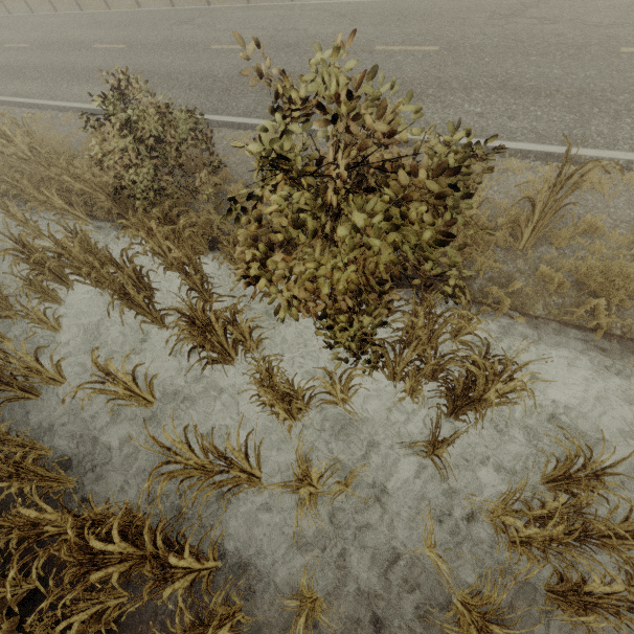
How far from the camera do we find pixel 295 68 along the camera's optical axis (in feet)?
32.1

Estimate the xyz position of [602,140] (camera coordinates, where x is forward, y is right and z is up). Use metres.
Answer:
(6.61, 5.59, 3.46)

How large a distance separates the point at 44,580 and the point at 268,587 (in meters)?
3.21

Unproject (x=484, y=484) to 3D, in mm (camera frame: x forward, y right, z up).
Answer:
(4570, 2274, -2275)

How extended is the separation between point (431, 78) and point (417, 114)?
20.2 ft

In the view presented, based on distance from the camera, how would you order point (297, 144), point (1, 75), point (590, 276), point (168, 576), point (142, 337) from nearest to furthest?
1. point (168, 576)
2. point (590, 276)
3. point (142, 337)
4. point (297, 144)
5. point (1, 75)

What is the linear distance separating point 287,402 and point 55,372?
4573 millimetres

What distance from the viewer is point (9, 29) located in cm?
1630

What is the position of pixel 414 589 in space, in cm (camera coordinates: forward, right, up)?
(410, 119, -332)

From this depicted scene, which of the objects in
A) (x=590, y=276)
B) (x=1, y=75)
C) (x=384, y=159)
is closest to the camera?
(x=384, y=159)

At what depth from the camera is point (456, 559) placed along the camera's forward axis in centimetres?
420

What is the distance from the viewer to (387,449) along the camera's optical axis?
498 cm

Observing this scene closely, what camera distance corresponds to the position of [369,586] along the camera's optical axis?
164 inches

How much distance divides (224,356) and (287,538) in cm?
274

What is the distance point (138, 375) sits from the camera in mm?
6221

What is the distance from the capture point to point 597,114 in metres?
6.93

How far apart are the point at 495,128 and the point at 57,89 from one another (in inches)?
576

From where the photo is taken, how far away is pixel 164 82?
425 inches

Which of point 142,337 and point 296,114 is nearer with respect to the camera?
point 296,114

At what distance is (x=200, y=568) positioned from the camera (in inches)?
156

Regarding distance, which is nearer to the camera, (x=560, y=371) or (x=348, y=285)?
(x=348, y=285)

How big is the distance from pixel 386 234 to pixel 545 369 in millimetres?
3731

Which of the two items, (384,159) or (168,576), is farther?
(168,576)
